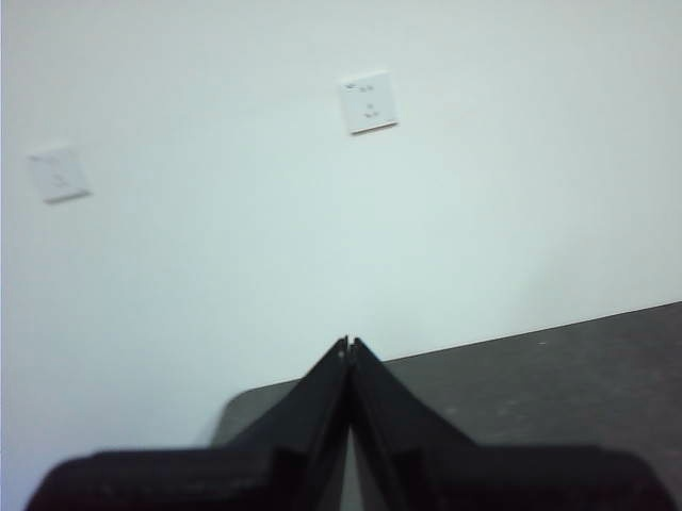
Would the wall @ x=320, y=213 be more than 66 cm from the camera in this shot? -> yes
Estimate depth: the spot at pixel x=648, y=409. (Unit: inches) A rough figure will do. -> Estimated at 28 in.
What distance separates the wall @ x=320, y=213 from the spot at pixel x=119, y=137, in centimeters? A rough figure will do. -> About 36 cm apart.
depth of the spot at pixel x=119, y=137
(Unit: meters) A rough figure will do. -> 0.82 m from the camera.
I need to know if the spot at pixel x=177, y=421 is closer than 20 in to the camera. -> no
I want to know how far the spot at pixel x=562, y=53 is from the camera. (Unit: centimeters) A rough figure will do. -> 80 cm.
